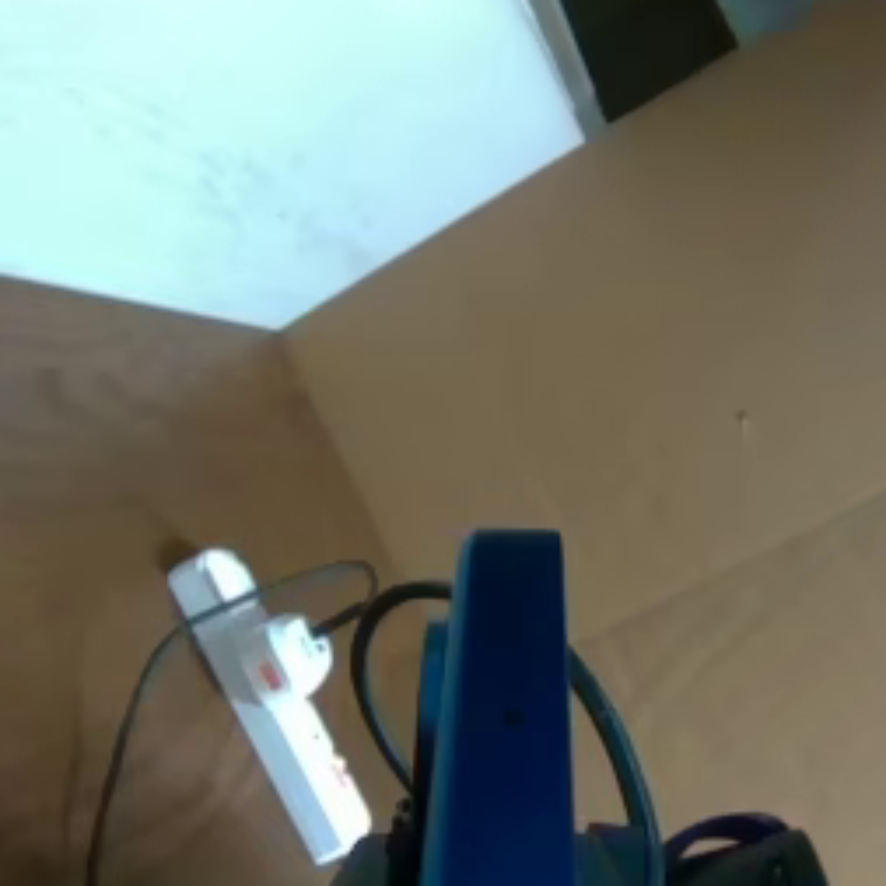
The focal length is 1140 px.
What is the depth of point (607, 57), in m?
0.965
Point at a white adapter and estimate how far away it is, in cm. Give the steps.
Position in the image: (271, 663)
Endpoints: (242, 721), (328, 674)
Size in the image = √((328 − 242)² + (721 − 674)²) = 98 px
True size ≈ 5.9 cm
Depth = focal length × true size ÷ size in the image = 1140 × 5.9 ÷ 98 = 68.6 cm
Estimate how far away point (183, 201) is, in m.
0.736
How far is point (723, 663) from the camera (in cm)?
104.1
